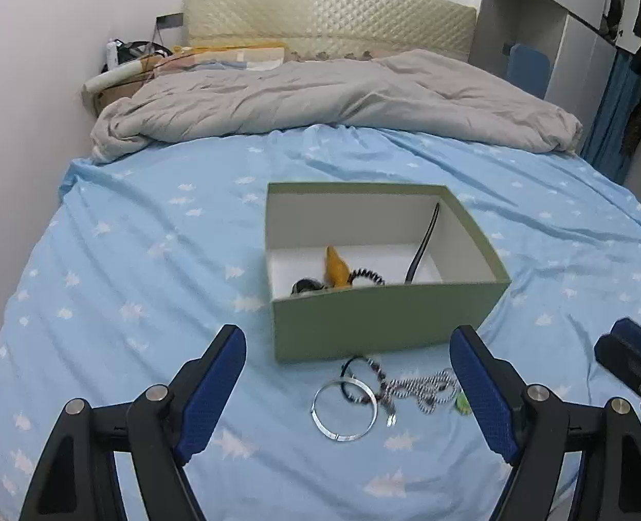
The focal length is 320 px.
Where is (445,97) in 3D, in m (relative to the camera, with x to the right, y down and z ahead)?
(0.472, -0.623, 1.028)

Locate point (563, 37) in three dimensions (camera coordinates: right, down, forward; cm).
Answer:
(145.8, -135.2, 112.9)

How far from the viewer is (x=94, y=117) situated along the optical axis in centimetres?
120.5

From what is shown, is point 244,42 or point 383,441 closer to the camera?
point 383,441

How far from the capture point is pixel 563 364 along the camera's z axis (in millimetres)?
316

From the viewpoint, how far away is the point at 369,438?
0.27 metres

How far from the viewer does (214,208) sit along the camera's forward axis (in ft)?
1.67

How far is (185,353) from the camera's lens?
320 mm

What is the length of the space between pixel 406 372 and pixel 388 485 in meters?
0.13

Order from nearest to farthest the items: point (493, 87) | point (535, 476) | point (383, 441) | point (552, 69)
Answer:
point (535, 476) → point (383, 441) → point (493, 87) → point (552, 69)

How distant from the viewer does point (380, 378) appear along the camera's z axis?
31.7cm

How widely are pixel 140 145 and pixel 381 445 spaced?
768 millimetres

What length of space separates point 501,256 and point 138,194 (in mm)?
646

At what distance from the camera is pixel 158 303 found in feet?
1.19

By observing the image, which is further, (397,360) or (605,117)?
(605,117)

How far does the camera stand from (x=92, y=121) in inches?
46.72

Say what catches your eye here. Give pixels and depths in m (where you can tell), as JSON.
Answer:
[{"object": "grey duvet", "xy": [333, 104], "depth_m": 0.739}, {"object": "silver bangle", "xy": [345, 412]}, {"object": "green box", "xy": [390, 309], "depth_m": 0.287}, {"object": "blue bed sheet", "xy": [123, 283], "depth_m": 0.380}, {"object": "loose jewelry", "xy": [385, 391], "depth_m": 0.306}]

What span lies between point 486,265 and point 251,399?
0.29m
